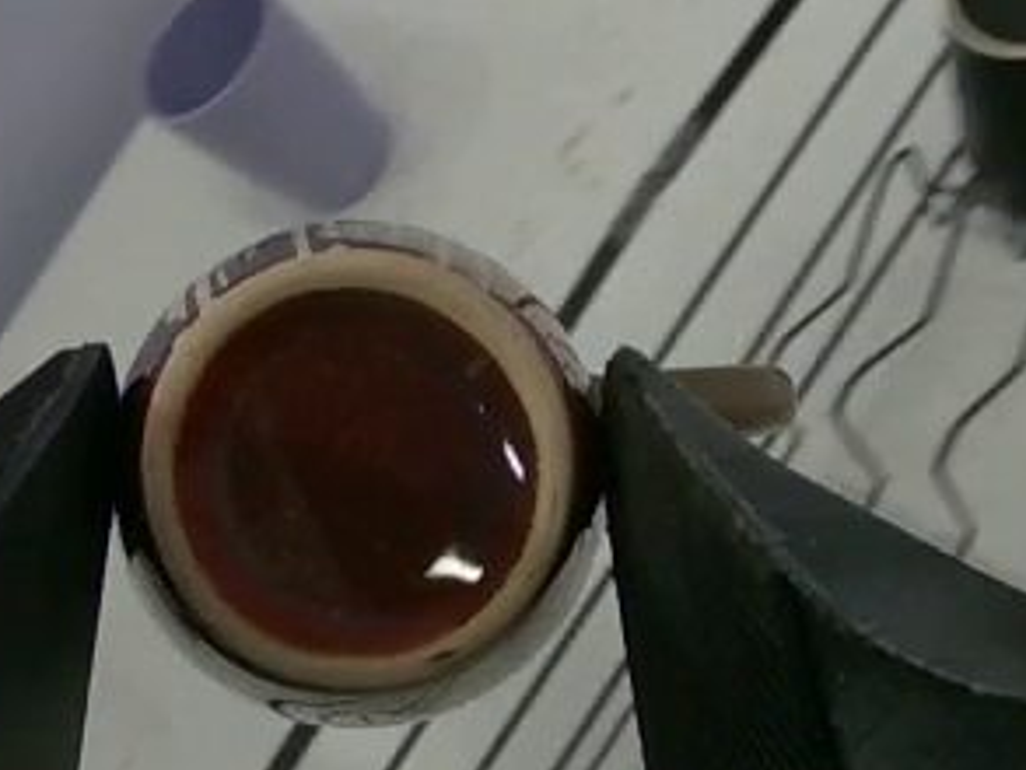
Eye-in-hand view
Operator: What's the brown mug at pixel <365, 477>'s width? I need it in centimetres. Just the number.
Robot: 4.4
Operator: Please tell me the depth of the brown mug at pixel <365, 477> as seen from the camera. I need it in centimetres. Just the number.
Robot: 12.8
